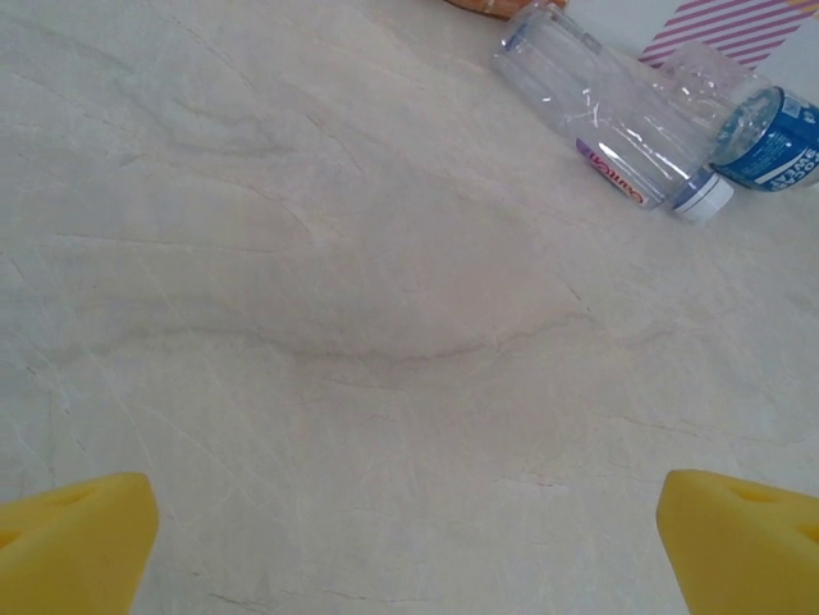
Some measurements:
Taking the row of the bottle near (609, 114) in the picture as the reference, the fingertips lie below it.
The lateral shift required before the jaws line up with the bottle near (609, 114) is 0.133 meters to the right.
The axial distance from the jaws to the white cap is 0.246 meters.
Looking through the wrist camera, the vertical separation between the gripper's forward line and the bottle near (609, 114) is 0.044 meters up.
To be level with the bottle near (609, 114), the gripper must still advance 0.274 meters.
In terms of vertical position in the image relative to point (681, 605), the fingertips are further up.
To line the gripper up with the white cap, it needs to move 0.195 meters to the right.
